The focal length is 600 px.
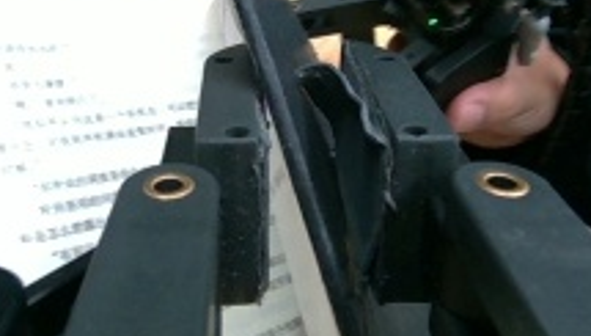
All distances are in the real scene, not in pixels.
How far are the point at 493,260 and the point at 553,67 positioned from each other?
0.833ft

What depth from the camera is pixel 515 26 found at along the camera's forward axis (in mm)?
255

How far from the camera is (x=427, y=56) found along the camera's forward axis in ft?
0.840

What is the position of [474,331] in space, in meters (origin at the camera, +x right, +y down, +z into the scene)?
(0.022, 0.020, 0.078)

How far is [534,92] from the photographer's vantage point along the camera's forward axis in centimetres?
28.7

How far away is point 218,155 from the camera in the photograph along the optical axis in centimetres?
8.2

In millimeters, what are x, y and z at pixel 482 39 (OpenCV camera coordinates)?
(78, -54, 253)

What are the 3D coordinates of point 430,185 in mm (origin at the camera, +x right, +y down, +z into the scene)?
(19, 2, 85)

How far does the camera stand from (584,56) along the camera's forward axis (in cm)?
28.7

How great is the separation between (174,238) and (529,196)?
4.4 cm

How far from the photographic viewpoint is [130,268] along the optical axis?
0.062m

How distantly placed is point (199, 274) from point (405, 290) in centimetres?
3.9

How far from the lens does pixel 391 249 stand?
8.8 cm

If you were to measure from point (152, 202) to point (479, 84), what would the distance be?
0.217 m

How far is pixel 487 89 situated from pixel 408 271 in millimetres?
192

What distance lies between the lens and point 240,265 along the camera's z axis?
88mm

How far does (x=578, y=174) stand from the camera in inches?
13.04
